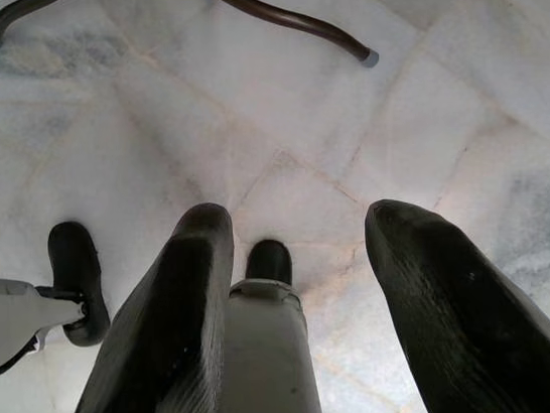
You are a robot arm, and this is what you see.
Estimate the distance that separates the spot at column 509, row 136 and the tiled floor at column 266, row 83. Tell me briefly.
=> Best guess: 40.1 cm.
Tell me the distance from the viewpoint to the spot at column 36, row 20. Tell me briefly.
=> Somewhere near 66.2 cm.
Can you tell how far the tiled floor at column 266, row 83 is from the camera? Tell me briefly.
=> 66.2 cm, roughly.
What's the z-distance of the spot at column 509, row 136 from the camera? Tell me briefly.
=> Roughly 66.8 cm.
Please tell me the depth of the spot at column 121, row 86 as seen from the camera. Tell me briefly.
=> 65.9 cm, roughly.
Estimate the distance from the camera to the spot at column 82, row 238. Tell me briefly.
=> Around 63.6 cm.
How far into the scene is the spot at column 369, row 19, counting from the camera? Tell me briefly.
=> Maybe 66.9 cm.
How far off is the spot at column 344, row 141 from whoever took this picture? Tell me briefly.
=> The depth is 66.0 cm.
